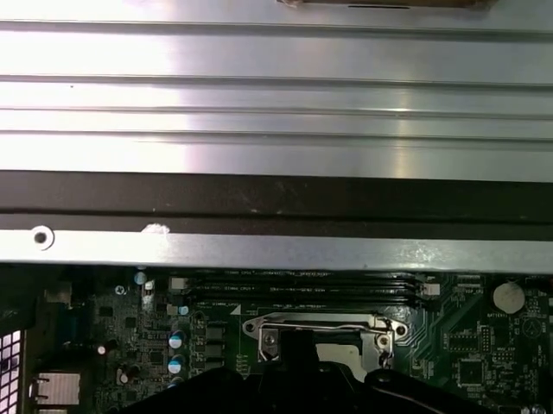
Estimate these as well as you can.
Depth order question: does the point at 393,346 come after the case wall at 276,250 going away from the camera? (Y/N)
Y
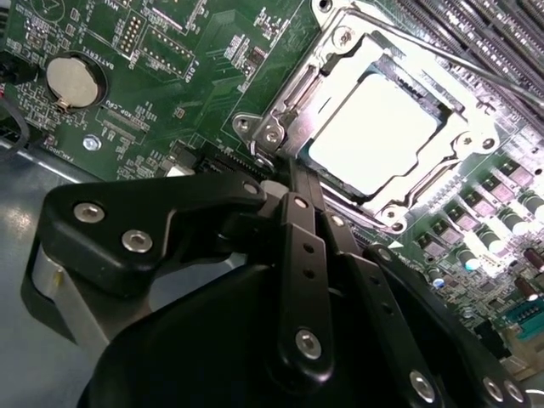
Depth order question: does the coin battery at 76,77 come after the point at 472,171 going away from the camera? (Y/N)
N
